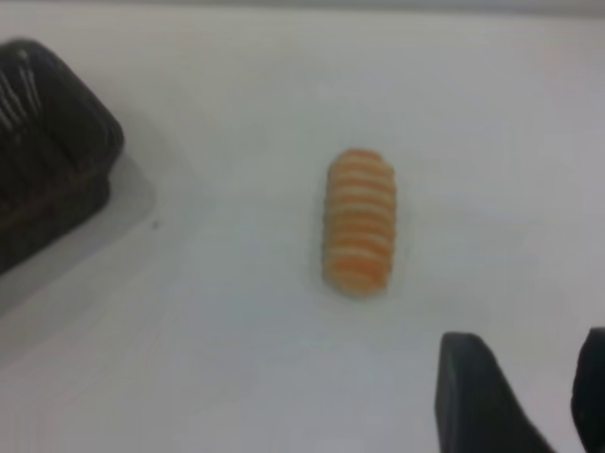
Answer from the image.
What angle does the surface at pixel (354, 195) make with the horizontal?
5°.

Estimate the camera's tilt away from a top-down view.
33°.

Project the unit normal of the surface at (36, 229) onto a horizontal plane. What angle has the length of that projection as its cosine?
6°.

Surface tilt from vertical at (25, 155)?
84°.

